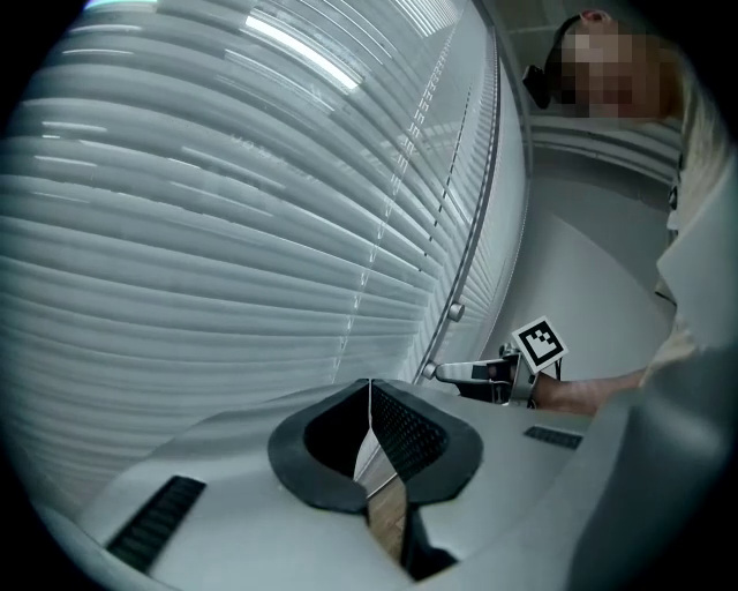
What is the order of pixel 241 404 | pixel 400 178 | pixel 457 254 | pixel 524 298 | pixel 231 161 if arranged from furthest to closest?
pixel 524 298, pixel 457 254, pixel 400 178, pixel 241 404, pixel 231 161

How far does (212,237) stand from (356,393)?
12.2 centimetres

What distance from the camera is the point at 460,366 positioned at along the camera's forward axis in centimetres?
23.4

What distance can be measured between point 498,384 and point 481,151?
1.286 feet

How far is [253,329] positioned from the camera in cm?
10.6

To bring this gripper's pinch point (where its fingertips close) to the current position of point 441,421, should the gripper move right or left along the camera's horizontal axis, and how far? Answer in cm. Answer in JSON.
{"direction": "right", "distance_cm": 2.1}

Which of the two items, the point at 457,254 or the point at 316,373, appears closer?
the point at 316,373

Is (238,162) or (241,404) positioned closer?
(238,162)

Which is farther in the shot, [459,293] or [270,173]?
[459,293]

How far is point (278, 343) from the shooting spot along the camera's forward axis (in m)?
0.123

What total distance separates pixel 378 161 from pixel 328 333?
162 mm

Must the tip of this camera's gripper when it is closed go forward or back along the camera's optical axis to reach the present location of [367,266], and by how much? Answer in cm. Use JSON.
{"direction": "forward", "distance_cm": 5.1}

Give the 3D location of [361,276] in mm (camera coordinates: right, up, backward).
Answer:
(-9, 18, -160)

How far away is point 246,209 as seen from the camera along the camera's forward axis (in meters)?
0.083

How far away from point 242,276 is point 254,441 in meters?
0.166

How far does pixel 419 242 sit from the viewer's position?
0.203 meters

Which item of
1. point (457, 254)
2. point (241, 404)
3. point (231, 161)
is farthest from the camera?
point (457, 254)

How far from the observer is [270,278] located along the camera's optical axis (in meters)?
0.106

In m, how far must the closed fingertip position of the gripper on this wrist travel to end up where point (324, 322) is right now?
0.068

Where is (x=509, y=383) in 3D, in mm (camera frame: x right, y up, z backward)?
(188, -120, -184)

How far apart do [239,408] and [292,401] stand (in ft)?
0.165

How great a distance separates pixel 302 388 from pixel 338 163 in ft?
0.649

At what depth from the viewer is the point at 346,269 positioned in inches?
5.77

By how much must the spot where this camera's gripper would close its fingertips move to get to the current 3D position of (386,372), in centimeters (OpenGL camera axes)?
(1.6, -6.2, -13.7)

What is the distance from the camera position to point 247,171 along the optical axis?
2.96 inches

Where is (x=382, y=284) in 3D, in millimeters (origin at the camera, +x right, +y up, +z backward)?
(12, 12, -182)

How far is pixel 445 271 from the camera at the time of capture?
0.264 metres
